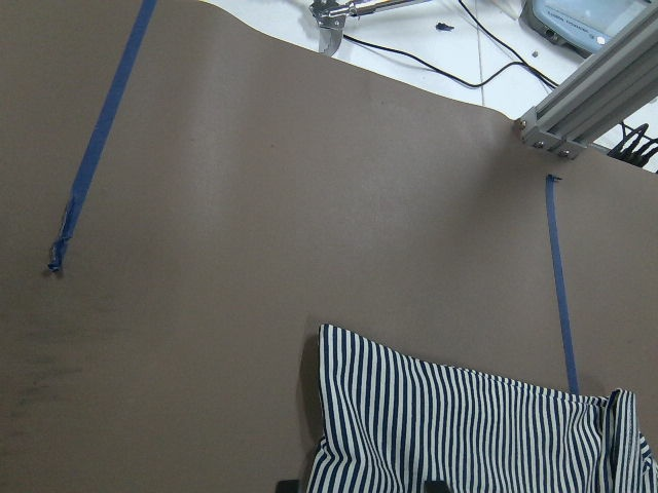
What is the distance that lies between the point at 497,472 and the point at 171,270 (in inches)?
10.65

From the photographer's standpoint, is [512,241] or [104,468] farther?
[512,241]

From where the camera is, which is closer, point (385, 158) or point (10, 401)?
point (10, 401)

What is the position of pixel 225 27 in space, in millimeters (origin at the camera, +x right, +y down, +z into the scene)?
(-90, -194, 416)

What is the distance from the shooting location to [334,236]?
374 mm

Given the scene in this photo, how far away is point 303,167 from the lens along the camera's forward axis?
39.0cm

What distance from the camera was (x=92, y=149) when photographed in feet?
1.09

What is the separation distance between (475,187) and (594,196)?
15.1 cm

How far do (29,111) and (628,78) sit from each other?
0.47 meters

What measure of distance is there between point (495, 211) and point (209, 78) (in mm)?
277

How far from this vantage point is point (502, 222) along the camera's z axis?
0.44 metres

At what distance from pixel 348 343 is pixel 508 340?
14.5 centimetres

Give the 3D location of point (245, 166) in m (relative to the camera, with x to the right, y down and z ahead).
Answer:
(-0.065, -0.064, 0.371)

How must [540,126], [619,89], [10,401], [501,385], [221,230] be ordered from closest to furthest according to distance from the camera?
[10,401] < [221,230] < [501,385] < [619,89] < [540,126]

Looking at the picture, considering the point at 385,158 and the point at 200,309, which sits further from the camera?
the point at 385,158

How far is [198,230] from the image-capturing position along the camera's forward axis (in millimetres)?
338

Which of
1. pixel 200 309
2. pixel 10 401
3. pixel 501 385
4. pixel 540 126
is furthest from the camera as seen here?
pixel 540 126

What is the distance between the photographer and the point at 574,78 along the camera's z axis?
432mm

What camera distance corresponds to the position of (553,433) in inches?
14.57

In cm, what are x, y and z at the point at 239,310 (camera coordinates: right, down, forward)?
(-6.2, 4.2, 32.6)

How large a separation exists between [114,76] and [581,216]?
0.44m

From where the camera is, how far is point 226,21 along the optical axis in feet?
1.38

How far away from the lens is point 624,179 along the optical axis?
52.8 cm
